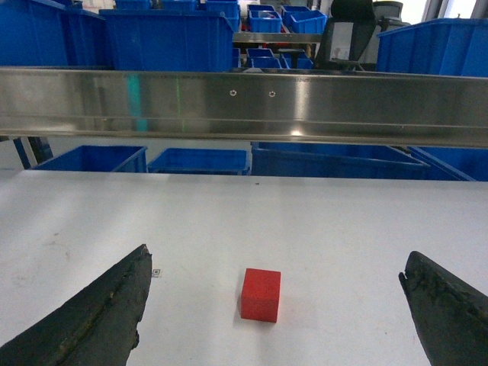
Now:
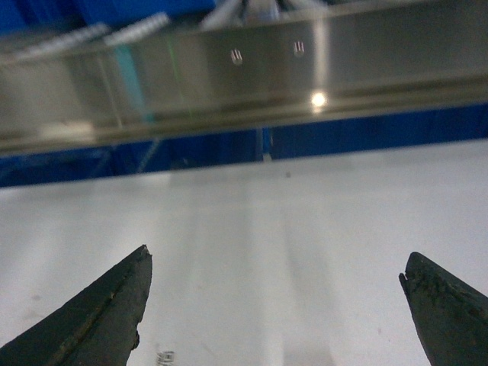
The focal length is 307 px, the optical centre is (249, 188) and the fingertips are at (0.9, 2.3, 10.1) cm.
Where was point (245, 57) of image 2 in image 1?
[238, 95]
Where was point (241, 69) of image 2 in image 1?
[235, 101]
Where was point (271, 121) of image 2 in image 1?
[252, 140]
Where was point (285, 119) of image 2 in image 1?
[265, 140]
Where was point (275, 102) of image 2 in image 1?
[260, 128]
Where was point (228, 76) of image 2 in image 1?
[221, 105]
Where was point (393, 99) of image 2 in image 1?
[357, 137]
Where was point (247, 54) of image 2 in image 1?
[240, 93]
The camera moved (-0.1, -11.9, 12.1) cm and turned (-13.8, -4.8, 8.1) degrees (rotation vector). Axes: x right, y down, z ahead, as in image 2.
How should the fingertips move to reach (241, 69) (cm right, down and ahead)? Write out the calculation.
Same point in image 1: (235, 101)
Lens distortion: small
With the camera's turn undone = (235, 101) rotated by (13.8, 4.8, -8.1) degrees = (242, 15)
Disparity in y = 15 − 69 = -54 px
Pixels from centre = 15 − 188 = -173 px
Depth = (focal length × move down − pixels from centre × move ahead) ÷ disparity = (307 × (-11.9) − (-173) × 12.1) ÷ (-54) = (-3653.3 − (-2093.3)) ÷ (-54) = -1560 ÷ (-54) = 28.9 cm
Right of the camera ≈ -0.8 cm
Down from the camera ≈ -11.4 cm
Offset = (right, down, depth) − fingertips = (-0.8, -11.4, 28.9) − (0.9, 2.3, 10.1) = (-1.7, -13.7, 18.8) cm
Between the fingers? no
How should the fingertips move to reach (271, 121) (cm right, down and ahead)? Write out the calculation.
Same point in image 1: (252, 140)
Lens distortion: small
With the camera's turn undone = (252, 140) rotated by (13.8, 4.8, -8.1) degrees = (266, 58)
Disparity in y = 58 − 121 = -63 px
Pixels from centre = 58 − 188 = -130 px
Depth = (focal length × move down − pixels from centre × move ahead) ÷ disparity = (307 × (-11.9) − (-130) × 12.1) ÷ (-63) = (-3653.3 − (-1573)) ÷ (-63) = -2080.3 ÷ (-63) = 33.0 cm
Right of the camera = (x − centre x) × depth ÷ focal length = (271 − 249) × 33.0 ÷ 307 = 2.4 cm
Down from the camera = (y − centre y) × depth ÷ focal length = (121 − 188) × 33.0 ÷ 307 = -7.2 cm
Offset = (right, down, depth) − fingertips = (2.4, -7.2, 33.0) − (0.9, 2.3, 10.1) = (1.5, -9.5, 22.9) cm
Between the fingers? no
